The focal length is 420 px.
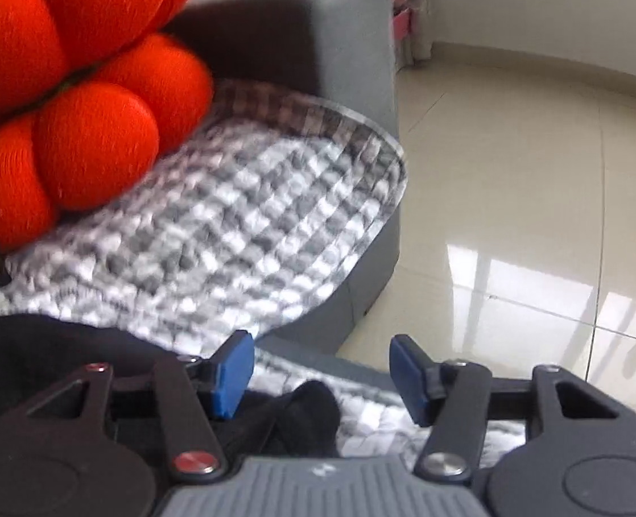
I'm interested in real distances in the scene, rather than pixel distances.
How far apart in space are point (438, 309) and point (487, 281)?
0.120 m

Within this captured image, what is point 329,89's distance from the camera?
407 millimetres

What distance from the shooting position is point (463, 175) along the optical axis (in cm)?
101.7

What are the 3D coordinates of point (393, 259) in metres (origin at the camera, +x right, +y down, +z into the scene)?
(0.133, 0.001, 0.736)

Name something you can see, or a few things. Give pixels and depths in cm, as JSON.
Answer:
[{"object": "cloth", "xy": [33, 357], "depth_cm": 14.2}, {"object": "quilt", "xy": [232, 232], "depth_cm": 32.9}]

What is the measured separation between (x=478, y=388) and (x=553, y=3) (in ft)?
6.053

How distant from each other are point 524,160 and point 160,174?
993 mm

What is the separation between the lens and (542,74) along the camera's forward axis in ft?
4.925

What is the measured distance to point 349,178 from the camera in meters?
0.406

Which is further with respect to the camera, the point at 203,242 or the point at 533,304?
the point at 533,304

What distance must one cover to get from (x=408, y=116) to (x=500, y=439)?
1298 millimetres

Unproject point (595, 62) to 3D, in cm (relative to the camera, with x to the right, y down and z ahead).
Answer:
(115.8, -80.0, 133.8)

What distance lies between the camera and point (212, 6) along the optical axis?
0.404 meters

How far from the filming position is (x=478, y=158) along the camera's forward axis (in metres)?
1.072

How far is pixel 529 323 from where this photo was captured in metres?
0.656

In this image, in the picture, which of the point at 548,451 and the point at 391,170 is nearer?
the point at 548,451

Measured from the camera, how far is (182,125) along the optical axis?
369 mm

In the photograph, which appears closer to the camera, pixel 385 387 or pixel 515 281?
pixel 385 387
